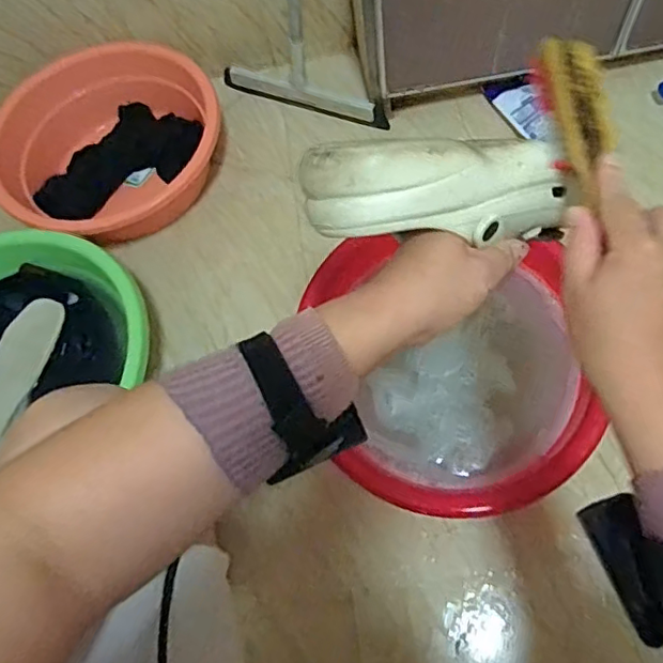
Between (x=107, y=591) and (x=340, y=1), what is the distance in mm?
927

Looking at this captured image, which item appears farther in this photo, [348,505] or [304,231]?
[304,231]

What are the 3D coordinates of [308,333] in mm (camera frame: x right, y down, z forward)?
(-11, -2, 354)

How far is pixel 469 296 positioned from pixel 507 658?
0.519 m

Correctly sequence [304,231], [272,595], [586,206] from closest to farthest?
[586,206], [272,595], [304,231]

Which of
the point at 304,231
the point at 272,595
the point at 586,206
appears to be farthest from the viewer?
the point at 304,231

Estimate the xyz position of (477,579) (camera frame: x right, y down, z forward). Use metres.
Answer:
(0.171, 0.273, 0.749)

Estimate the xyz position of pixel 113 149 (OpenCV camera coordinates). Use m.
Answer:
(-0.359, -0.311, 1.013)

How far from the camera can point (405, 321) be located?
362mm

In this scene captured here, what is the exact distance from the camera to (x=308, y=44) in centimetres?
100.6

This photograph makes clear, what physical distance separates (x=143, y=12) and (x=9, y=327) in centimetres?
51.8

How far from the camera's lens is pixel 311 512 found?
30.98 inches

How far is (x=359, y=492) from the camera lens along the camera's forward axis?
781 millimetres

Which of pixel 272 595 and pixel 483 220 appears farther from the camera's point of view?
pixel 272 595

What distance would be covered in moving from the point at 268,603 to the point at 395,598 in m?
0.145

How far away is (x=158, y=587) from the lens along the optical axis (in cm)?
39.9

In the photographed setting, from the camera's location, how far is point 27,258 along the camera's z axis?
0.863 meters

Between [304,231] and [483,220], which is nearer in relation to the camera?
[483,220]

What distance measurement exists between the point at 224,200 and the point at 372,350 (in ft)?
2.191

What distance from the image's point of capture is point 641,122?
88.3cm

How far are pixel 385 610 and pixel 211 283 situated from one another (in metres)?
0.502

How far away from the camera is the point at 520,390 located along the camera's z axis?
2.404 ft

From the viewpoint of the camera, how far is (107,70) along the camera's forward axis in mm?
973
